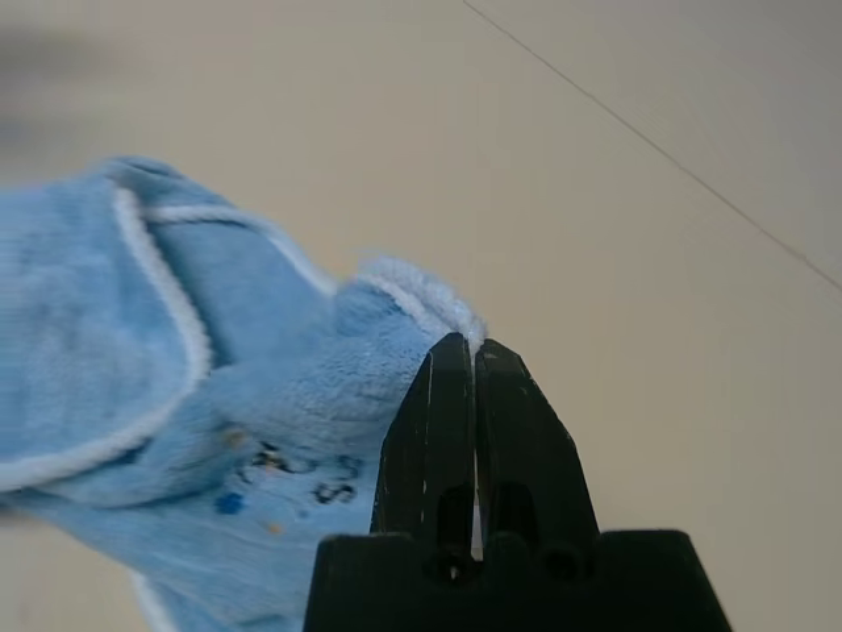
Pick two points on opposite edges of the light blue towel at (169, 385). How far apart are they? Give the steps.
True size: about 13.7 cm
Endpoints: (78, 536), (268, 224)
Size in the image = sqrt((268 - 78)^2 + (536 - 224)^2) = 365 px
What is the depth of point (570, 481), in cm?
8.1
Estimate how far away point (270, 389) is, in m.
0.155
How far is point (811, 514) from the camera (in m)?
0.242
